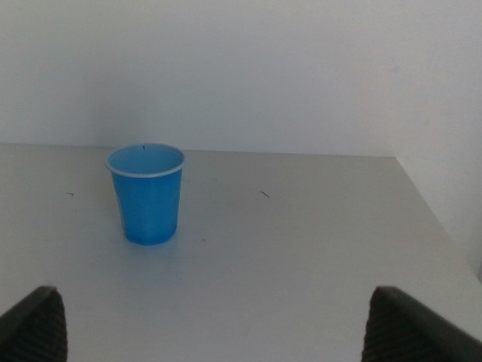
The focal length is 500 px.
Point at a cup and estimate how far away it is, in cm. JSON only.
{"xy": [146, 194], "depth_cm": 41.4}
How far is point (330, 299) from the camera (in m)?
0.383
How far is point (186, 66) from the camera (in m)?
0.604
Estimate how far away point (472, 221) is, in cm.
64.8
